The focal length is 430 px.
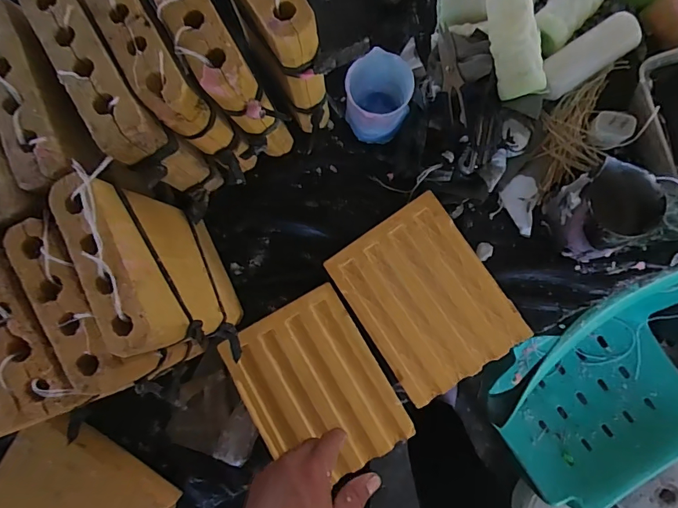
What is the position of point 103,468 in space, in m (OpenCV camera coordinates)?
(-0.286, 0.262, 0.517)

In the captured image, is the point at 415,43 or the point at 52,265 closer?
the point at 52,265

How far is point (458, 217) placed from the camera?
0.520m

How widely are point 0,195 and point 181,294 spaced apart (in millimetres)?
178

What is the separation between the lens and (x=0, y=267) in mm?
365

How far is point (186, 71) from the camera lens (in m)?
0.395

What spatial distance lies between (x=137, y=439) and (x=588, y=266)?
0.591 meters

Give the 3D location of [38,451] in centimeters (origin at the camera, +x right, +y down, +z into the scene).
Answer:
(-36.0, 23.6, 50.9)

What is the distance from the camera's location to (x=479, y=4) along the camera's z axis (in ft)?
1.653

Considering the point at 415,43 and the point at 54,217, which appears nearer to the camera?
the point at 54,217

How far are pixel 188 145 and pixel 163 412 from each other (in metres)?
0.333

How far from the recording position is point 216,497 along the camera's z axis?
1.676 ft

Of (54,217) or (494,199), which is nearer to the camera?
(54,217)

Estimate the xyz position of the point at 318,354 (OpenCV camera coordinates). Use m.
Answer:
(-0.025, 0.122, 0.516)

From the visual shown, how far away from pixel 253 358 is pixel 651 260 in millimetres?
482

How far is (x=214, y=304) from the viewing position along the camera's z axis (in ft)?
1.537

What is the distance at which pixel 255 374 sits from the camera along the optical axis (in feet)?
1.679

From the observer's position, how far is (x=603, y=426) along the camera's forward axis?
0.819 metres

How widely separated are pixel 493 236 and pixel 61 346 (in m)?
0.471

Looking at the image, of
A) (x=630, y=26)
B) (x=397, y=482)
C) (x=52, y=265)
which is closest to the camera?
(x=52, y=265)

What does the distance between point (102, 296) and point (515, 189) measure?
0.457 meters

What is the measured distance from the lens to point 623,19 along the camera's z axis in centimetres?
48.4

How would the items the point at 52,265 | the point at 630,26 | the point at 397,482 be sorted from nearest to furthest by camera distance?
the point at 52,265, the point at 630,26, the point at 397,482
